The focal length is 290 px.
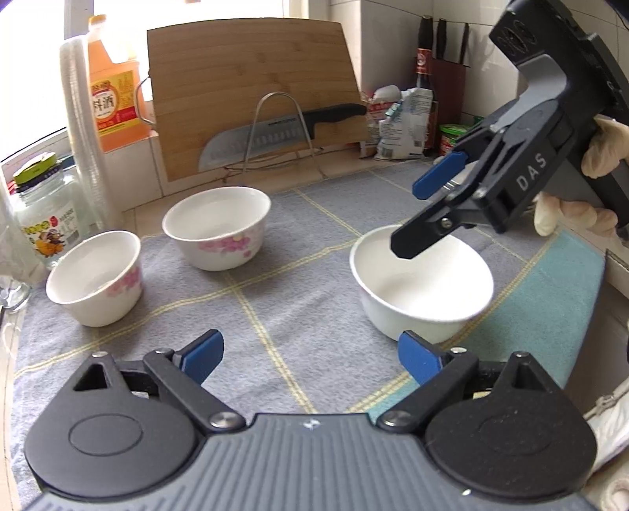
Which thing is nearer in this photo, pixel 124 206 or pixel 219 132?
pixel 219 132

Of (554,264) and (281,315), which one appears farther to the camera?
(554,264)

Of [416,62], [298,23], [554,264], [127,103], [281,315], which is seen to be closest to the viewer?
[281,315]

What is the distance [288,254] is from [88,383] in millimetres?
253

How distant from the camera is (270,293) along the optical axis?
26.6 cm

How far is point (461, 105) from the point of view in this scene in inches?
22.43

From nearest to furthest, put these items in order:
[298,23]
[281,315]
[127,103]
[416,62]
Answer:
[281,315], [127,103], [298,23], [416,62]

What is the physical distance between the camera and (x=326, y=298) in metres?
0.260

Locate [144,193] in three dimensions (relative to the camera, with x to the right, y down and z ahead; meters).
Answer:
(-0.282, -0.119, 0.427)

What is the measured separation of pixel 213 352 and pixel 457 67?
722mm

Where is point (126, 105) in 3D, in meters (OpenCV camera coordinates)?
(-0.289, -0.246, 0.341)

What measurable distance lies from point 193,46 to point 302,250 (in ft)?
1.154

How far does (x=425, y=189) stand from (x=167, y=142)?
333mm

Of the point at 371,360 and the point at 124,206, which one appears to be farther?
the point at 124,206

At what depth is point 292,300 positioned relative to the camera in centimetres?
25.9

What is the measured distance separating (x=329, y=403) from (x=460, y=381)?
12.5cm

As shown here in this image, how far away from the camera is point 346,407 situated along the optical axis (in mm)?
179

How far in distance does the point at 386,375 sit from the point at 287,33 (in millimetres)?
518

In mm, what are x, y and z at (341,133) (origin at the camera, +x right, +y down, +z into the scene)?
(51, -223, 469)

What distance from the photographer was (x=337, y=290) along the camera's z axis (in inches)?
10.53

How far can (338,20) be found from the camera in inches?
19.52

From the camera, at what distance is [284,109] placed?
0.406 metres

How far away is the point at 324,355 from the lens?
21.3cm
